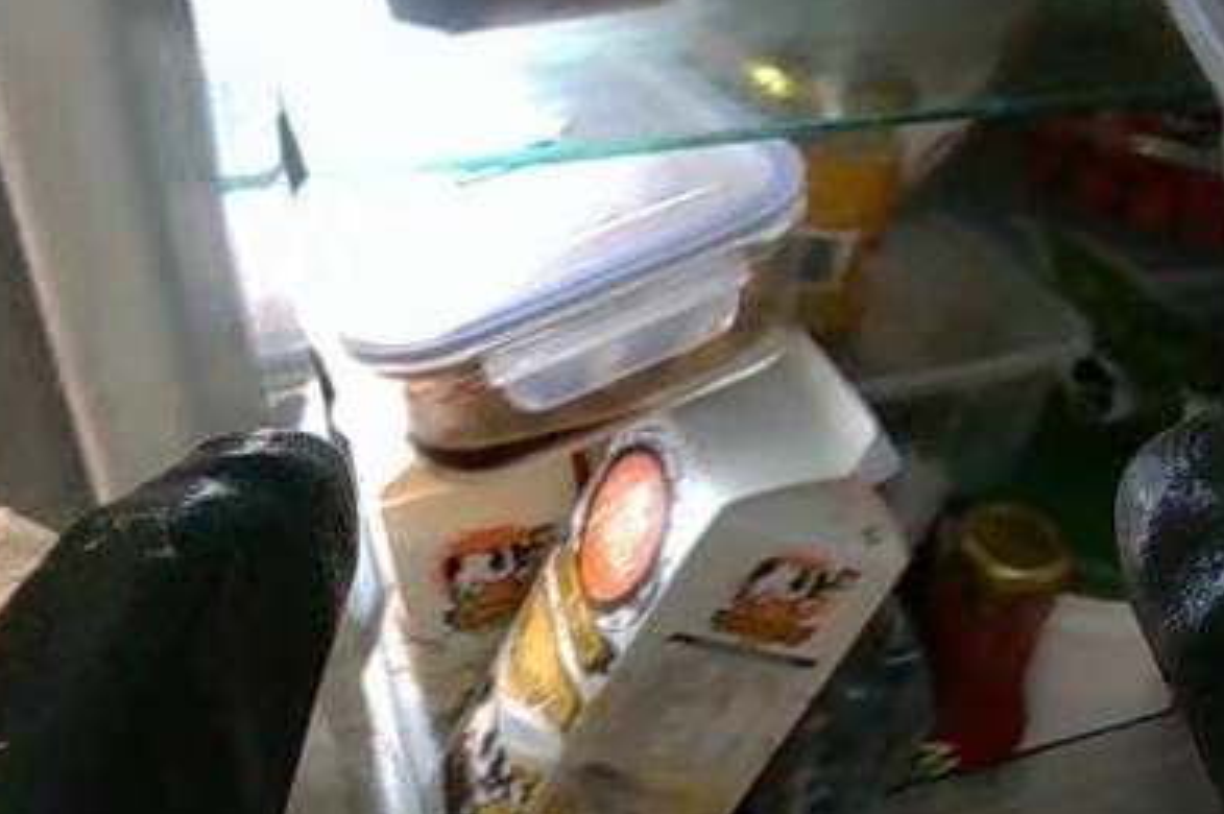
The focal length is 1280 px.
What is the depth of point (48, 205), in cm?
9.9
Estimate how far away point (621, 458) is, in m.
0.382
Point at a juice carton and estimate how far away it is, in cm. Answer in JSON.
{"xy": [665, 621], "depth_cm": 35.2}
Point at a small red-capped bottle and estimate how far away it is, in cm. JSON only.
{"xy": [1000, 621], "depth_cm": 41.7}
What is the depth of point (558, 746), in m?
0.375
